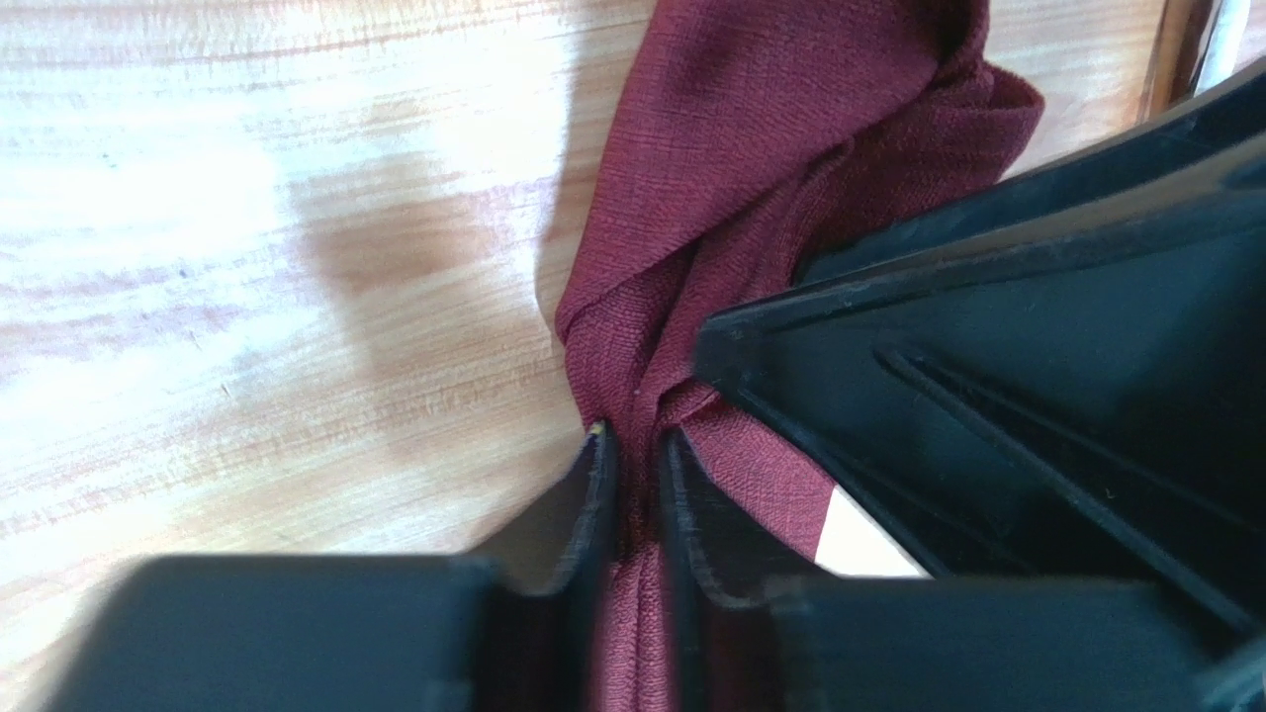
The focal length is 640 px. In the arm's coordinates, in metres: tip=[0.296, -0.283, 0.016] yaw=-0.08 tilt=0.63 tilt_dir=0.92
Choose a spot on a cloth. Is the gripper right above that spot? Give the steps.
Cloth: pixel (819, 115)
Going straight down, the gripper lands at: (638, 443)
Gap right in the picture: about 0.036 m
Gap up in the picture: about 0.072 m
Picture right, in the arm's axes = (cos(yaw), sin(yaw)) = (cos(-0.08), sin(-0.08)) = (0.997, -0.080)
Picture up, in the arm's axes = (-sin(yaw), cos(yaw)) = (0.080, 0.997)
Move = gap right * picture right + gap up * picture up = 0.036 * (0.997, -0.080) + 0.072 * (0.080, 0.997) = (0.042, 0.069) m
New position = tip + move = (0.296, -0.283) + (0.042, 0.069) = (0.338, -0.214) m
Distance to move = sqrt(0.042^2 + 0.069^2) = 0.081 m
Lined up (within 0.02 m)? 0.081 >= 0.02, so no
